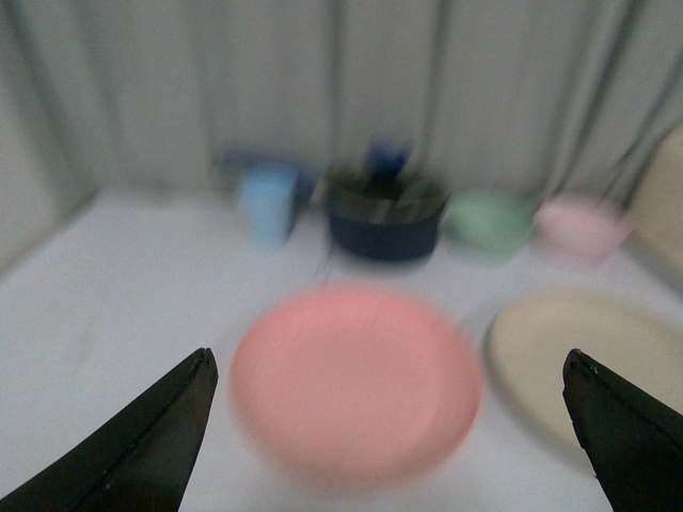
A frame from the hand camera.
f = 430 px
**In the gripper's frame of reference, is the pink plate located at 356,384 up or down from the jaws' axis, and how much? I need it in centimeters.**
20 cm down

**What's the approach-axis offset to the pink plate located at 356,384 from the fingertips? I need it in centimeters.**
19 cm

